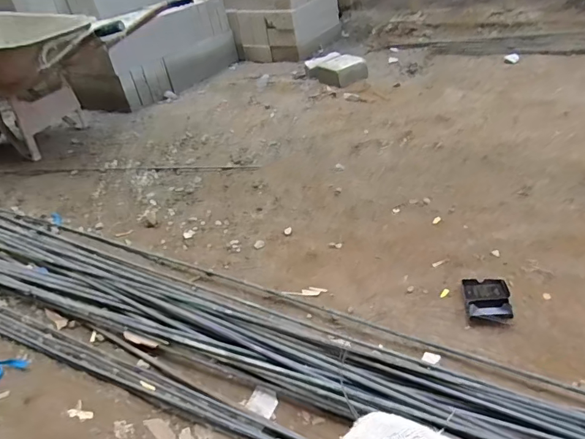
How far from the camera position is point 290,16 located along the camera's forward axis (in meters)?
2.565

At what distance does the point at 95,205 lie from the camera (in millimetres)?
1534

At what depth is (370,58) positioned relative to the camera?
263.0cm

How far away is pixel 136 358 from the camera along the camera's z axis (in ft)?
3.154

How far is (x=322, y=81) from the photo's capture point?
2.373m

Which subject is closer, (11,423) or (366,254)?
(11,423)

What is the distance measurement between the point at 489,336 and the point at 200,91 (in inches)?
79.59

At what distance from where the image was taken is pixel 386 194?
1410 millimetres

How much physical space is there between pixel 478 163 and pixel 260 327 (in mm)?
926

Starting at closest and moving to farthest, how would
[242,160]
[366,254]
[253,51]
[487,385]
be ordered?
1. [487,385]
2. [366,254]
3. [242,160]
4. [253,51]

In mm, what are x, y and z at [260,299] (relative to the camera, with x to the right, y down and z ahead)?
(-74, 190, 1072)

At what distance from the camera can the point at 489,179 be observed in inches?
53.20

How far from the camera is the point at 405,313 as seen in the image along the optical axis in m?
0.988

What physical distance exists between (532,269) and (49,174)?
67.32 inches

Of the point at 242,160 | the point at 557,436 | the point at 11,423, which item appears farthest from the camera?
the point at 242,160

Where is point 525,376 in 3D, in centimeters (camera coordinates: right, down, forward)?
(42.3, 28.4, 78.9)

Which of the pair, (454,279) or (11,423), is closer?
(11,423)

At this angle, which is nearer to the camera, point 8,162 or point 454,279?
point 454,279

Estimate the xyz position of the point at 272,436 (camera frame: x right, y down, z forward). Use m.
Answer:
(-0.034, 0.376, 0.780)

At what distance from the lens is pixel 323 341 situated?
0.917 m

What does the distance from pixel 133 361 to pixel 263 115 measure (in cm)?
136.0

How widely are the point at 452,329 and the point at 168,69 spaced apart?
202.6 centimetres

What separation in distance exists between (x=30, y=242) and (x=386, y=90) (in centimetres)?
161.7
